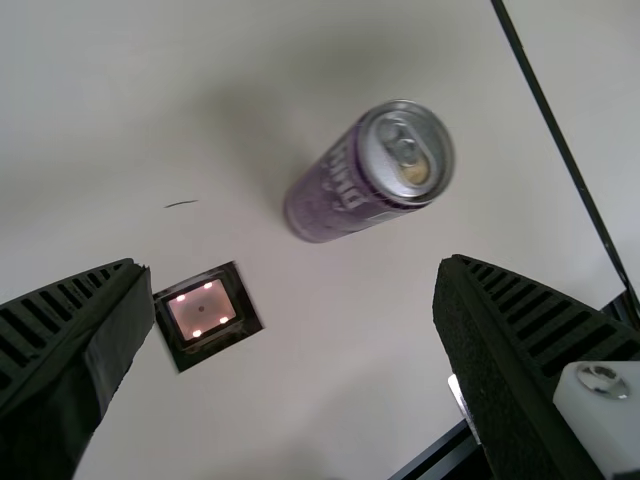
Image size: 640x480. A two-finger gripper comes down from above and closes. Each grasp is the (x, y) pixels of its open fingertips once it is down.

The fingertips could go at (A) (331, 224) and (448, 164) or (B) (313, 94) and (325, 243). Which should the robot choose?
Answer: A

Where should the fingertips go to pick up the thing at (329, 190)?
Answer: [[348, 107], [415, 227]]

